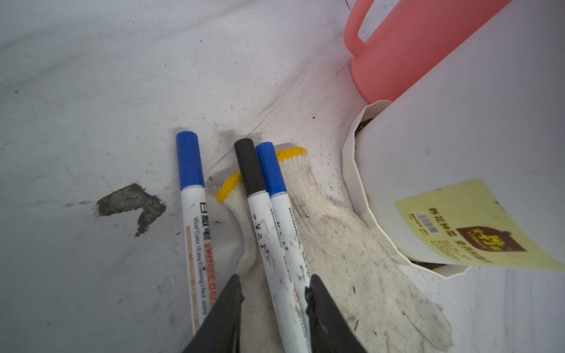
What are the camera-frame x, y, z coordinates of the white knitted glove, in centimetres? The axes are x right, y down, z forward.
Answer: (5.5, 5.9, 14.6)
